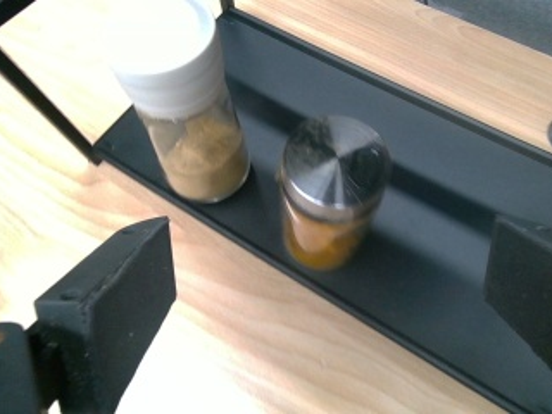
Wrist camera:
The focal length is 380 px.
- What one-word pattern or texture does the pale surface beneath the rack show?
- Woodgrain
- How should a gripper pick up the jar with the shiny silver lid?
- Grip its sides gently, keep upright
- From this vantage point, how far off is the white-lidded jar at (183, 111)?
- around 8.4 inches
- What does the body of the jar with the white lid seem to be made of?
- Clear glass or plastic
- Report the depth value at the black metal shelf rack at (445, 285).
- around 10.9 inches
